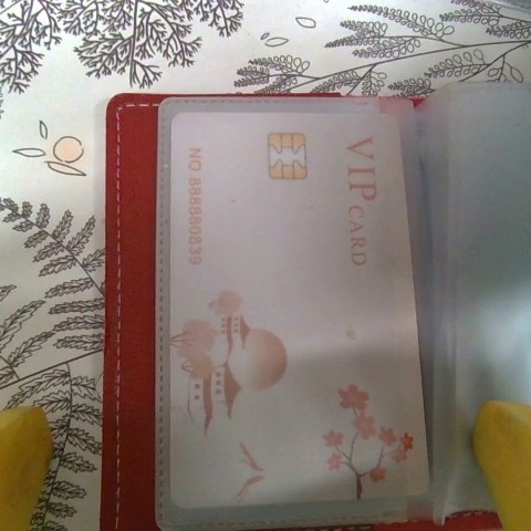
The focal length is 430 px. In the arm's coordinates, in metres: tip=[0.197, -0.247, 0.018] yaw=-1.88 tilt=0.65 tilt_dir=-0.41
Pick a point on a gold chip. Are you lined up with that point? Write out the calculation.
Gold chip: pixel (287, 156)
Where the gripper would land if lowered straight down: (263, 423)
Error right in the picture: about 0.007 m
Error up in the picture: about 0.060 m
Picture right, in the arm's axes = (cos(yaw), sin(yaw)) = (cos(-1.88), sin(-1.88)) = (-0.304, -0.953)
Picture up, in the arm's axes = (-sin(yaw), cos(yaw)) = (0.953, -0.304)
Move = error right * picture right + error up * picture up = 0.007 * (-0.304, -0.953) + 0.060 * (0.953, -0.304) = (0.055, -0.025) m
Target = tip + move = (0.197, -0.247) + (0.055, -0.025) = (0.252, -0.272) m
Length of the move = sqrt(0.055^2 + (-0.025)^2) = 0.060 m
Lined up (within 0.02 m)? 0.060 >= 0.02, so no
